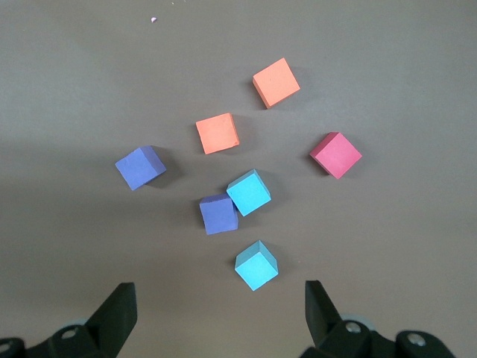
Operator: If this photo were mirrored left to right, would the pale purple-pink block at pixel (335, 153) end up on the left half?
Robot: Yes.
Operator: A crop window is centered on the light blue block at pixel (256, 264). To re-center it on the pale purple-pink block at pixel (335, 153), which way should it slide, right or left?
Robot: Right.
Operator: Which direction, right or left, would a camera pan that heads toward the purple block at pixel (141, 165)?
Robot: Left.
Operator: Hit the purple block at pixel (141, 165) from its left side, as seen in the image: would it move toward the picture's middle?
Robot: Yes.
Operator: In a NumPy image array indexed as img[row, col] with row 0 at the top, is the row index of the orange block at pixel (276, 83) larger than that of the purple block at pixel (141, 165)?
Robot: No.
